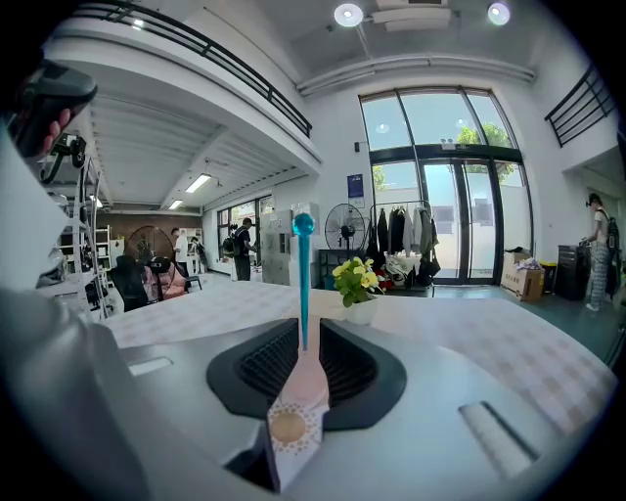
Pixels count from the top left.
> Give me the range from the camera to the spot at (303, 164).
The distance between the lens and the spot at (303, 164) is 2.53 m.
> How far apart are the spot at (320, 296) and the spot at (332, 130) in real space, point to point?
The spot at (332, 130) lies at a distance from the spot at (320, 296) of about 3.56 m.
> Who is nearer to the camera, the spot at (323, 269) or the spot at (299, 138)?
Between the spot at (323, 269) and the spot at (299, 138), the one closer to the camera is the spot at (299, 138).
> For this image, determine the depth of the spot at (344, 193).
Along the camera's viewing axis, the spot at (344, 193) is 2.73 m out.
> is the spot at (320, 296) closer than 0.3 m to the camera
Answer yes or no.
no
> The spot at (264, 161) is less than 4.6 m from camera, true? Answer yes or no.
yes
